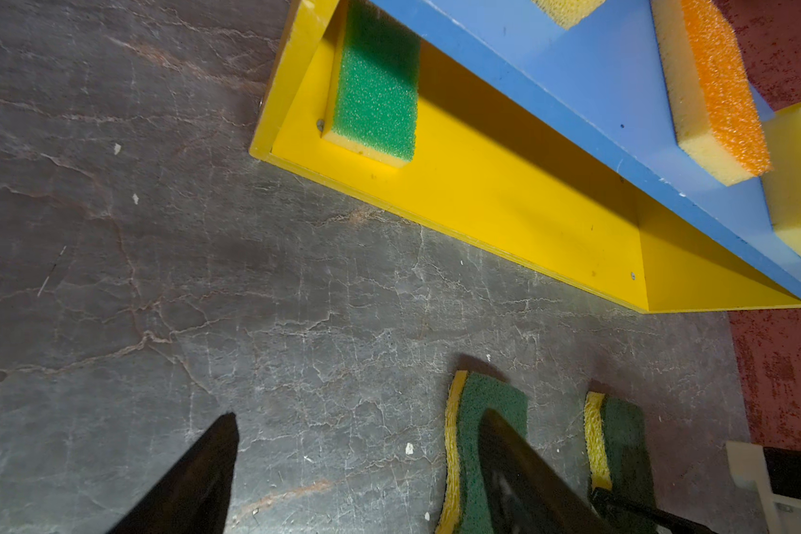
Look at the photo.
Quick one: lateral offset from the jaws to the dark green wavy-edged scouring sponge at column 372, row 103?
Right: 1.1 cm.

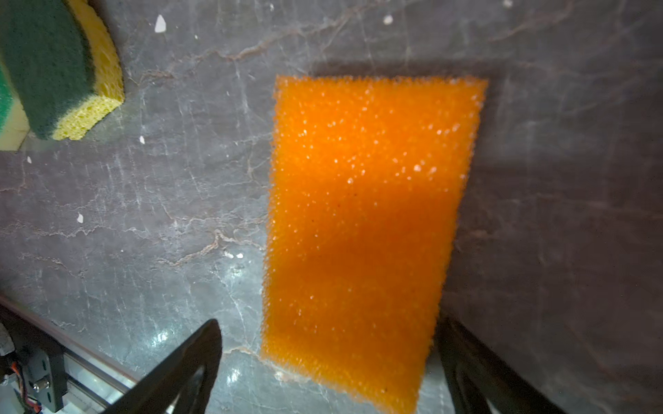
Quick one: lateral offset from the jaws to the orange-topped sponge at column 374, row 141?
Right: 1.5 cm.

